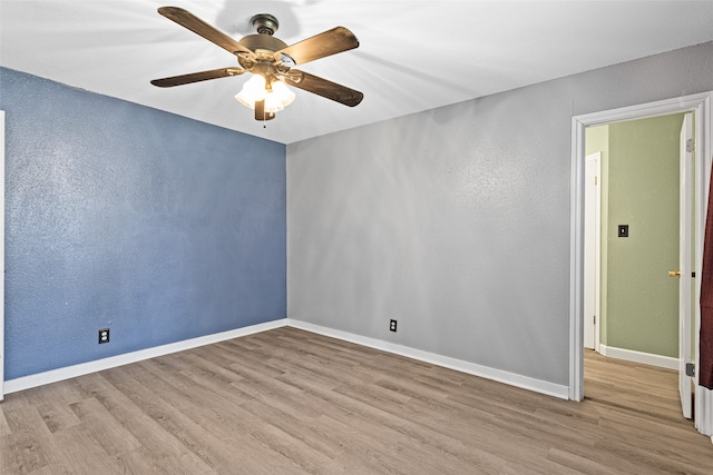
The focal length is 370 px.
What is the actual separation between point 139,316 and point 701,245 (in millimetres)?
4298

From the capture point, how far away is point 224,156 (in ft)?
13.4

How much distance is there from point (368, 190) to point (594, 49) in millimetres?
2211

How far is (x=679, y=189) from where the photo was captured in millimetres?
3211

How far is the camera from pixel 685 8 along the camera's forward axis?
74.6 inches

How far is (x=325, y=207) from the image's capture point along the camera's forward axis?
4.33 metres

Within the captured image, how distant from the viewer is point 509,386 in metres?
2.88

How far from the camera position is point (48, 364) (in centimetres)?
289

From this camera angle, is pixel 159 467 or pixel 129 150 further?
pixel 129 150

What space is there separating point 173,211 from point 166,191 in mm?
202

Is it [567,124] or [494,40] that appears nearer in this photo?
[494,40]

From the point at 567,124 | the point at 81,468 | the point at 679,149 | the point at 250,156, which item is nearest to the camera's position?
the point at 81,468

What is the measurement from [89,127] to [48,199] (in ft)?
2.25

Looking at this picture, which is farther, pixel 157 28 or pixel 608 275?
pixel 608 275

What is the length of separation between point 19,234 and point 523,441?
147 inches

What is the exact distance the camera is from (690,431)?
222 cm

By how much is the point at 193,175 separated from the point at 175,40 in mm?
1745

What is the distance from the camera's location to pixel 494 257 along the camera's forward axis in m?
3.04

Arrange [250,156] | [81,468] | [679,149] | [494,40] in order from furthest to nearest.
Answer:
1. [250,156]
2. [679,149]
3. [494,40]
4. [81,468]

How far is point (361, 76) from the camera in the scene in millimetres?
2740

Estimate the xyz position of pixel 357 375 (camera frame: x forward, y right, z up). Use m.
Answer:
(3.09, 0.00, -1.15)

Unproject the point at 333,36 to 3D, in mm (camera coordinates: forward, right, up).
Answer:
(1566, -97, 854)

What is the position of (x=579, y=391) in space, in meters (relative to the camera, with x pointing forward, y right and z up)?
(2.63, 1.59, -1.09)
